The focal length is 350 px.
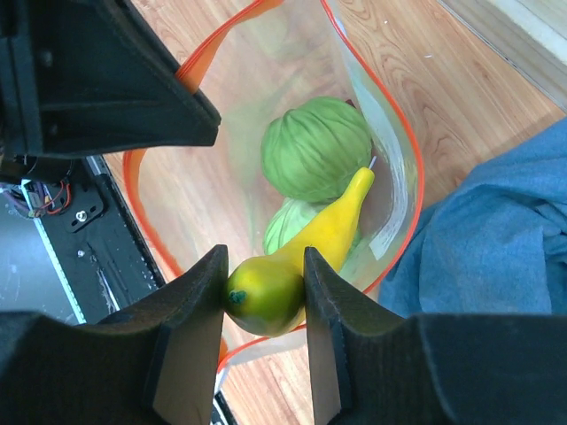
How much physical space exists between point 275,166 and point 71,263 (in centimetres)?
36.3

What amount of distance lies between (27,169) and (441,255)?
465mm

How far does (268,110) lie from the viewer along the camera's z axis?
0.423 meters

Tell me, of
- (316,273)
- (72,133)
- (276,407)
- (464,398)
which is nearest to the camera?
(464,398)

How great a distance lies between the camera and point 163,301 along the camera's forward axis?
8.6cm

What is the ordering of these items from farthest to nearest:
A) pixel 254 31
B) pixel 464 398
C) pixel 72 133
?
pixel 254 31, pixel 72 133, pixel 464 398

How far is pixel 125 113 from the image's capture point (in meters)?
0.151

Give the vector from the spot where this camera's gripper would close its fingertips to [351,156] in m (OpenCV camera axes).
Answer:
(0.060, -0.061, 0.116)

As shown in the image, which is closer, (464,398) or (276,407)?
(464,398)

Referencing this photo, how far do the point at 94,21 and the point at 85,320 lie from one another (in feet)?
1.479

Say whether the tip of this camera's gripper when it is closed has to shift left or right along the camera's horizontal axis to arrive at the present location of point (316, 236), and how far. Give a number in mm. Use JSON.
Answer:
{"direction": "right", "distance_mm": 27}

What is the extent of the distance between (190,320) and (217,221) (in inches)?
13.82

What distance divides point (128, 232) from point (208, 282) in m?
0.398

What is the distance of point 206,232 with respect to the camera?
0.432m

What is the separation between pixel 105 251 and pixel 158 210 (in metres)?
0.095

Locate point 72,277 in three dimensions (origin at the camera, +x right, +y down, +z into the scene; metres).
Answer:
(-0.288, 0.093, 0.472)

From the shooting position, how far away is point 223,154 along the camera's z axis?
43.4 cm

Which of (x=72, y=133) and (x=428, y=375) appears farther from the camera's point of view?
(x=72, y=133)

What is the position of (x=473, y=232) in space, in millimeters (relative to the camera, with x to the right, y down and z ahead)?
(143, 17, 255)

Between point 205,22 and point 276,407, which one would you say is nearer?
point 276,407

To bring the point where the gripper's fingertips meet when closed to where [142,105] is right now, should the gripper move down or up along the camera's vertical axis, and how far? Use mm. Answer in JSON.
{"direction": "up", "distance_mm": 65}

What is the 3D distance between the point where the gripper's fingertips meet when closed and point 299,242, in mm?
44

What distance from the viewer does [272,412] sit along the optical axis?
396mm

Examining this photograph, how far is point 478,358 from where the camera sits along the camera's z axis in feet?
0.101

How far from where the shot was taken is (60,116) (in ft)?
0.463

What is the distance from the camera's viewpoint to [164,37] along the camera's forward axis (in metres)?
0.468

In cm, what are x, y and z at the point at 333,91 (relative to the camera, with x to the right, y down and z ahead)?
(6.2, -14.0, 40.5)
